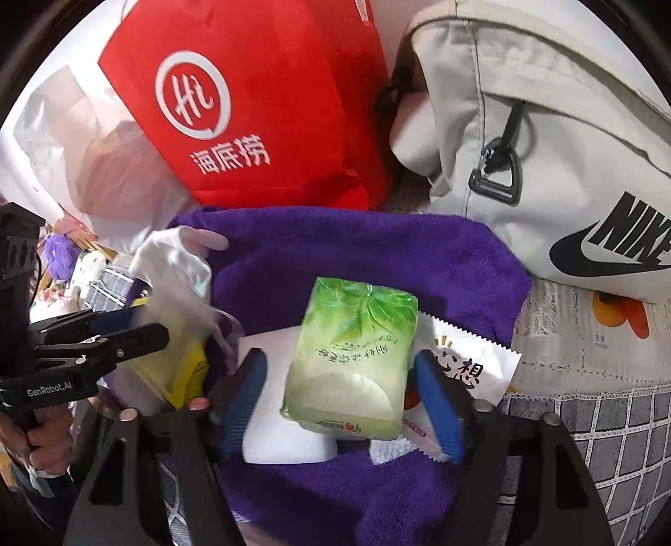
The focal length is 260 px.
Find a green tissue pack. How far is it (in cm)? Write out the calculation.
Pixel: (348, 374)
Endpoints: (295, 350), (407, 370)
Size in the image = sqrt((407 - 295)^2 + (370 - 350)^2) = 114 px
Physical size: about 5.2 cm
Depth = focal length * physical size / size in the image = 260 * 5.2 / 114 = 11.9 cm
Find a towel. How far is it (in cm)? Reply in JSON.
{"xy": [464, 277], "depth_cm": 14.3}
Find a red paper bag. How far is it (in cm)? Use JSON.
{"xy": [255, 99], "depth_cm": 13.0}
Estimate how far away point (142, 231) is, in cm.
26.0
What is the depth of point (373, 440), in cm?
12.8
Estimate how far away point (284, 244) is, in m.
0.22
